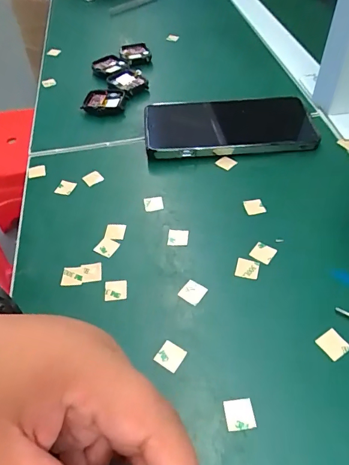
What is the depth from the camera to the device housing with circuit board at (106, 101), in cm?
41.3
